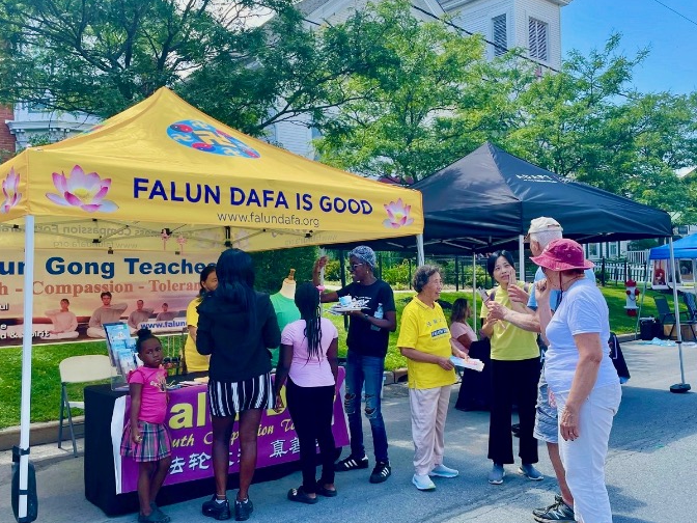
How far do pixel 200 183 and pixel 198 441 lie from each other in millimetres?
1951

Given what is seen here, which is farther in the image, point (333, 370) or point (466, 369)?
point (466, 369)

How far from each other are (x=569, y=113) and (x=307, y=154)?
8.18 meters

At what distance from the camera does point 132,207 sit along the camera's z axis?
14.9 feet

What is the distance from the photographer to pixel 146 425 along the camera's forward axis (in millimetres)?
4483

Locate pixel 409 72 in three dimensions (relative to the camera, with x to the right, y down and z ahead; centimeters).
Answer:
(106, -329, 1158)

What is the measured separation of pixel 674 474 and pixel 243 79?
6.97m

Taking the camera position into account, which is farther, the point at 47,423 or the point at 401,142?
the point at 401,142

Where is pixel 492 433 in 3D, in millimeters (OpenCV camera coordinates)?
(1122, 1341, 5168)

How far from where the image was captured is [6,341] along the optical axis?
7.12 m

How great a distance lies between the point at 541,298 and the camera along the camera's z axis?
4.37 metres

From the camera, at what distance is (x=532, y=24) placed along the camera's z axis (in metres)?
27.8

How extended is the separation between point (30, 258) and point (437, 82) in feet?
37.7

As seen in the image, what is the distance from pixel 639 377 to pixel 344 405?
6.39m

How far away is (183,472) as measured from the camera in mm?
4962

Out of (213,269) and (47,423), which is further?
(47,423)

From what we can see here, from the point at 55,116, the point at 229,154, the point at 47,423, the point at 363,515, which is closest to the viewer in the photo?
the point at 363,515

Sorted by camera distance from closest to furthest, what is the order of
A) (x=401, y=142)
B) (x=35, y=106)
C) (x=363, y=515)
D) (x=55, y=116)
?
(x=363, y=515)
(x=35, y=106)
(x=401, y=142)
(x=55, y=116)

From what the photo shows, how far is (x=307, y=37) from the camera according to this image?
960 centimetres

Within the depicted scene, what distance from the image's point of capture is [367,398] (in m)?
5.40

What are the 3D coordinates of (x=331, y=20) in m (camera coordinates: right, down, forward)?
(-0.55, -7.75, 21.42)

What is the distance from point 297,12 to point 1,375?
21.2 ft

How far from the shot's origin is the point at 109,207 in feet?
14.6
